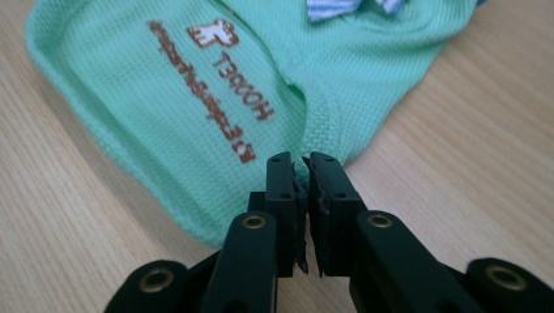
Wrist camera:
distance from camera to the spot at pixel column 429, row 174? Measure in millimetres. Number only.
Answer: 129
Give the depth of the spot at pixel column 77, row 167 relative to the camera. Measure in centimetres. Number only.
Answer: 11.8
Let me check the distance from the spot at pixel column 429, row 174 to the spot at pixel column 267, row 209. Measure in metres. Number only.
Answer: 0.090
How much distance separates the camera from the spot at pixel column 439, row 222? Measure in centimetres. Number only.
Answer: 12.0
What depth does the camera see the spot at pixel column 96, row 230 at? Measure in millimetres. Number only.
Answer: 109
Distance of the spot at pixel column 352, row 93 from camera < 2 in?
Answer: No.
